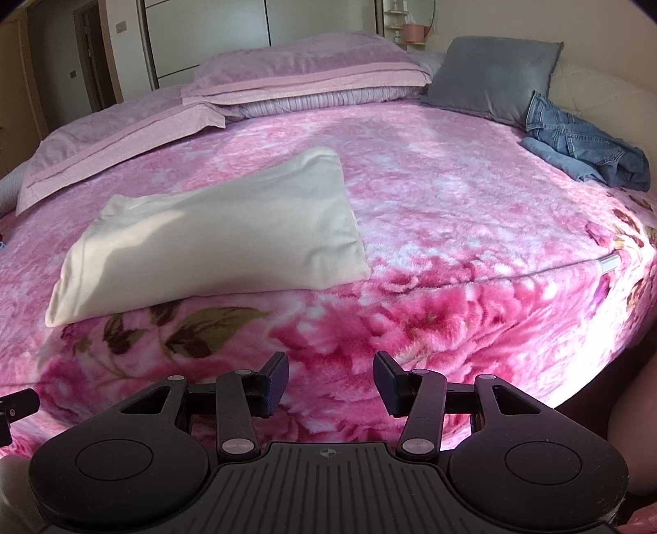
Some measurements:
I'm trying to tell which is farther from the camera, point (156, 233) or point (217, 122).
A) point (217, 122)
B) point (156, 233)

A) point (217, 122)

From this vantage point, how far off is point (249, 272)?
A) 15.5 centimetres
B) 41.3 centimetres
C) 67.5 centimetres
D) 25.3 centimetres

D) 25.3 centimetres

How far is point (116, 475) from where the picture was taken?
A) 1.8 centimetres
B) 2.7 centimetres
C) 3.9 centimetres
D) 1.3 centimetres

C) 3.9 centimetres

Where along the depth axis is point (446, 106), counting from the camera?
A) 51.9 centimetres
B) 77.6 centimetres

B) 77.6 centimetres

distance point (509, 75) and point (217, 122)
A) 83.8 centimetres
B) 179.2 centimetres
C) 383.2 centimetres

A) 83.8 centimetres

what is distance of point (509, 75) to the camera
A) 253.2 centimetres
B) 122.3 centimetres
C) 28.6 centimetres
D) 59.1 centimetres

D) 59.1 centimetres

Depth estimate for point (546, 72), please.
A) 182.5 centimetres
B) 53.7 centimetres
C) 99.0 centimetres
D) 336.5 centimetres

B) 53.7 centimetres

